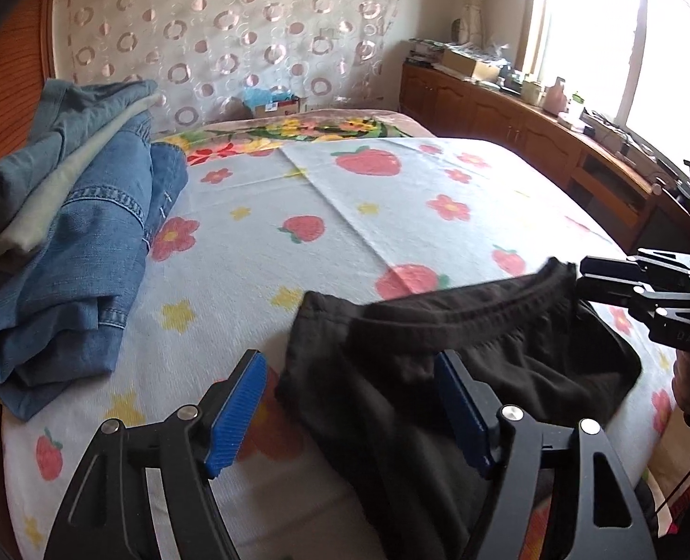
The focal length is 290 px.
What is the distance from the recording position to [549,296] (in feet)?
0.49

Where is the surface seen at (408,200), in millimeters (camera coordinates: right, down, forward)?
(60, -75, 264)

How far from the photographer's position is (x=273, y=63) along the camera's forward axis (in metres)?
1.45

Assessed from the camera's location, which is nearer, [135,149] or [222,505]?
[222,505]

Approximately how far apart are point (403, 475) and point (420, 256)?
15.5 cm

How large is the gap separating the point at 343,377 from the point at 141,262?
0.16 meters

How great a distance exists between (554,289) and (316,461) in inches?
6.61

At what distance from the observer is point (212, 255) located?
20.1 cm

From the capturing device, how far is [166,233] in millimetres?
217

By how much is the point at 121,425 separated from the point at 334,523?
0.312ft

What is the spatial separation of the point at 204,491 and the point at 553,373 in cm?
17.1

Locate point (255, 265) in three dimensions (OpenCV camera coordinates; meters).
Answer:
(-0.062, -0.010, 0.196)

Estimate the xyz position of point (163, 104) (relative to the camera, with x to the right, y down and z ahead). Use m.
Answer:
(-1.139, -1.105, 1.330)

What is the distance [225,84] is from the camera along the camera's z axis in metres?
1.42

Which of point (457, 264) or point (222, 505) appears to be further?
point (457, 264)

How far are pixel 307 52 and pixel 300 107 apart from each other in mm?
404

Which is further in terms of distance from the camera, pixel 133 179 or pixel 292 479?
pixel 133 179

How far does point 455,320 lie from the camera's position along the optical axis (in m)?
0.14

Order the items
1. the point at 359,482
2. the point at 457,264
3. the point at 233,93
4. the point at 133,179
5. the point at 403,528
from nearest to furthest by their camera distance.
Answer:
1. the point at 403,528
2. the point at 359,482
3. the point at 133,179
4. the point at 457,264
5. the point at 233,93

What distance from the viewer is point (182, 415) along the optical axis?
0.07 m

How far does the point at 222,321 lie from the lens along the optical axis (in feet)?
0.54

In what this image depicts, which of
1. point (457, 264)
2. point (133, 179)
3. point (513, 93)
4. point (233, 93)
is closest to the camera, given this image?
point (133, 179)

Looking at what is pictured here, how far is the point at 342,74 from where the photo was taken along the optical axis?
64.93 inches
